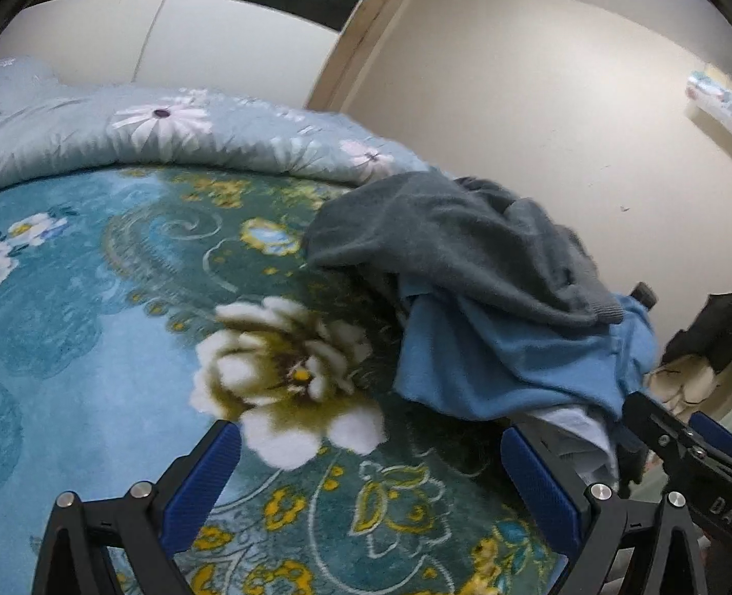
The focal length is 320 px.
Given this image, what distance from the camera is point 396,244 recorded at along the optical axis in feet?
0.65

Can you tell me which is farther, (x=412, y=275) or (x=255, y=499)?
(x=412, y=275)

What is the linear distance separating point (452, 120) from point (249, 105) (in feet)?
5.93

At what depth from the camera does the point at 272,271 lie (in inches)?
12.50

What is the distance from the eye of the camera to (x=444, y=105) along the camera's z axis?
213.3cm

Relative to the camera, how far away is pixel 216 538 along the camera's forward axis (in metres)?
0.12

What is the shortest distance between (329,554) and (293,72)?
6.543 ft

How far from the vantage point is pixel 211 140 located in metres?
0.43

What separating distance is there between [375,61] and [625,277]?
3.04 metres

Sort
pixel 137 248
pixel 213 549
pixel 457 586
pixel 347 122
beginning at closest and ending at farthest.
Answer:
pixel 213 549 → pixel 457 586 → pixel 137 248 → pixel 347 122

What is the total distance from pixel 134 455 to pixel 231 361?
10.1 cm

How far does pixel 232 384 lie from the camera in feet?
0.65

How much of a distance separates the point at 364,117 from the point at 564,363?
3244 mm

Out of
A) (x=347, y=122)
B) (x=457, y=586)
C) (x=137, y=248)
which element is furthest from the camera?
(x=347, y=122)

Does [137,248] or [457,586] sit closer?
[457,586]

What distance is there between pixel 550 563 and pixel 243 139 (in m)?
0.71

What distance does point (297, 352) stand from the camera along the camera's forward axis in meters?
0.25

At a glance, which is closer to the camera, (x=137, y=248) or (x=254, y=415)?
(x=254, y=415)

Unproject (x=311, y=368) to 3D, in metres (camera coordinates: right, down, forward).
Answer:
(-0.043, 0.055, 0.241)

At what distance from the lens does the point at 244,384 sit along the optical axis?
20.3cm

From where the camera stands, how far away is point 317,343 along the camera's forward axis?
0.26m

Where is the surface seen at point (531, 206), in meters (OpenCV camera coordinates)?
(0.140, -0.081, 0.235)

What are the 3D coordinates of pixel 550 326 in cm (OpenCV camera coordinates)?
(12.8, 1.7, 19.0)
